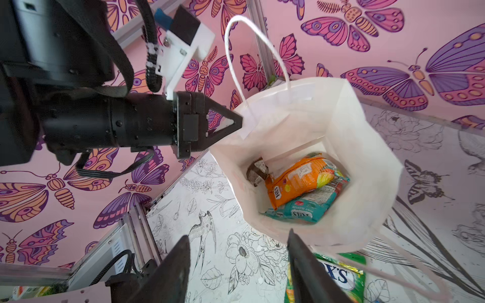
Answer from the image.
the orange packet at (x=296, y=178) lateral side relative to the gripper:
right
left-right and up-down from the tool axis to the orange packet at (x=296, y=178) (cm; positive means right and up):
13, -13
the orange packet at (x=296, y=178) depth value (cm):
36
